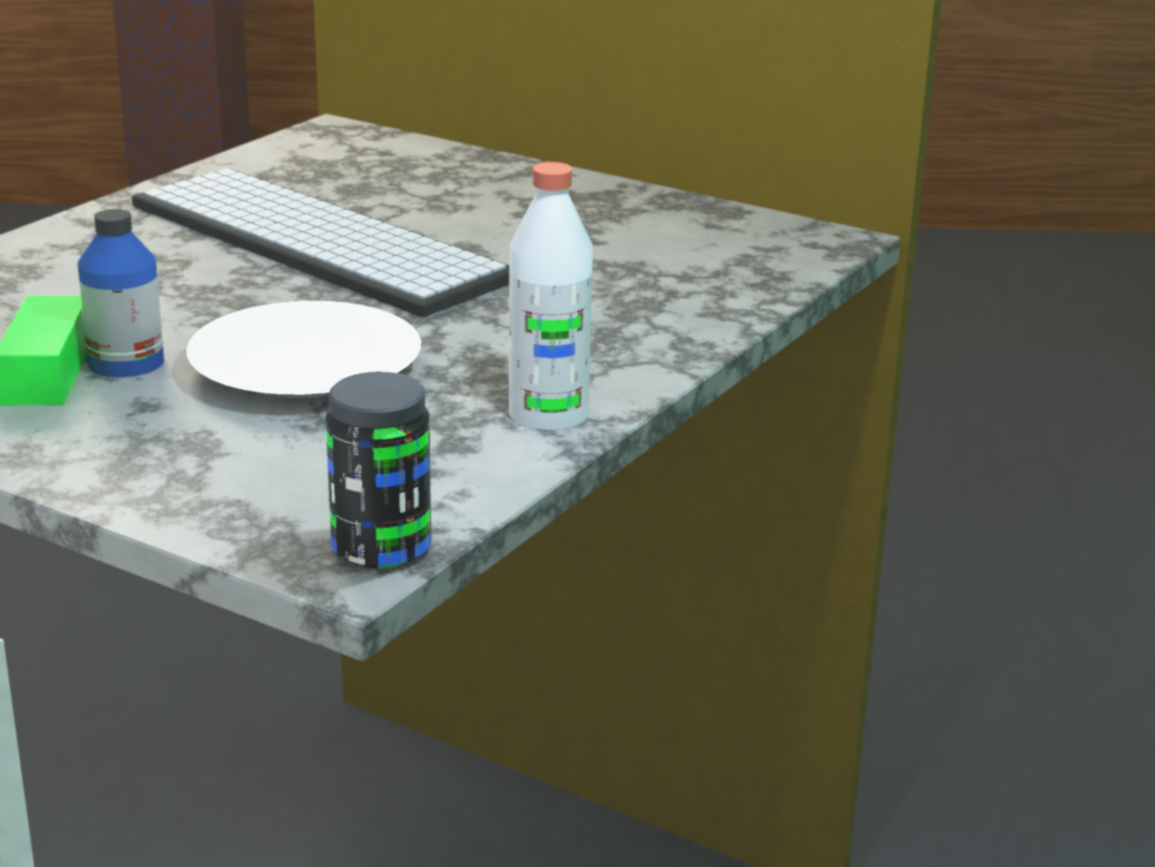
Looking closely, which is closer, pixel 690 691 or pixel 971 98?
pixel 690 691

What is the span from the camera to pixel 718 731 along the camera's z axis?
231.1cm

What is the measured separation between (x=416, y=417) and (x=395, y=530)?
8.2 cm

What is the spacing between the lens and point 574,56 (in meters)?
2.06

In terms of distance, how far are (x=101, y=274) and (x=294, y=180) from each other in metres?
0.54

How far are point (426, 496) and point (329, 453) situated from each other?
0.244 ft

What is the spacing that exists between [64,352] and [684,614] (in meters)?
0.97

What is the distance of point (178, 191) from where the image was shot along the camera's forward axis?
1.96 m

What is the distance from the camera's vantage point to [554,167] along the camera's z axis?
4.750 ft

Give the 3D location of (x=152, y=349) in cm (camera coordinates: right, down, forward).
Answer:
(-36.0, -7.1, 158.5)

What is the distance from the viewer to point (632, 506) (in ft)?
7.39

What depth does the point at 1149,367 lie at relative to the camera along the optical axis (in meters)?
3.79

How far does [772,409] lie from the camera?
2.09 metres

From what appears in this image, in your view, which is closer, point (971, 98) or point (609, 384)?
point (609, 384)

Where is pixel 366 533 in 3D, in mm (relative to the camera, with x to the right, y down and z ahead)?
(-145, 69, 1286)

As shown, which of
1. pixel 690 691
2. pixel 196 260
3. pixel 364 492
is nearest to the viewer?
pixel 364 492

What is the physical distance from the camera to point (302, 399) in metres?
1.55

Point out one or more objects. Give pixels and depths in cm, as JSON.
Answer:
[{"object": "keyboard", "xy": [327, 241], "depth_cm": 184.0}]
